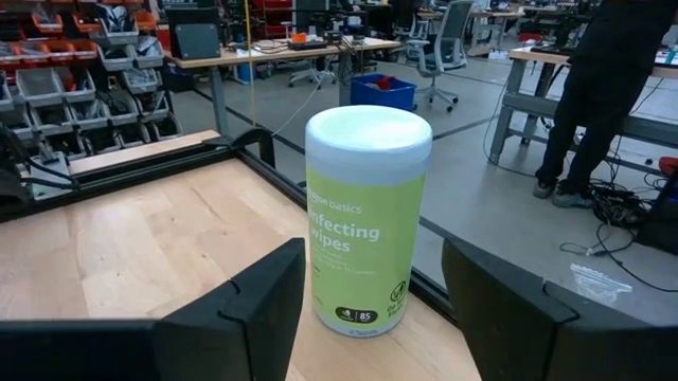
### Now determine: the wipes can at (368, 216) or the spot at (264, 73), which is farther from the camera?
spot at (264, 73)

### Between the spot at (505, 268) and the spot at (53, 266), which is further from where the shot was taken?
spot at (53, 266)

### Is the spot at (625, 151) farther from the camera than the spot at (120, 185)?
Yes.

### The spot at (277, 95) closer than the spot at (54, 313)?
No.

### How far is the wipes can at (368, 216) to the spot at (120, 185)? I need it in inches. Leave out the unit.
20.3

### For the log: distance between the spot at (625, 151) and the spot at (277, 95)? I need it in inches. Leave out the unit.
131.1

